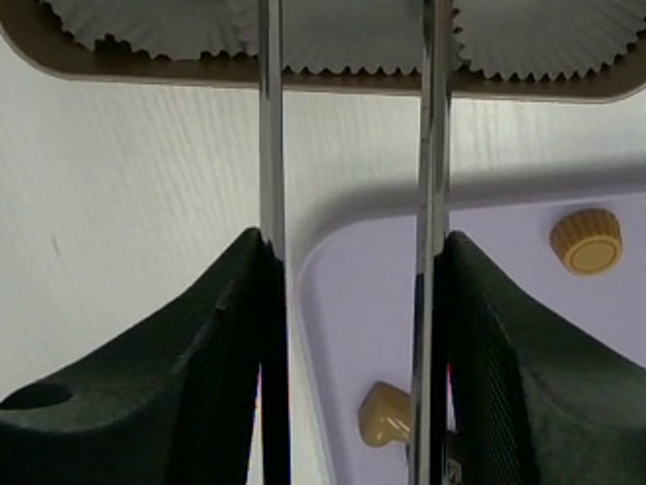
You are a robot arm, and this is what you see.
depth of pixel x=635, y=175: 27.1 centimeters
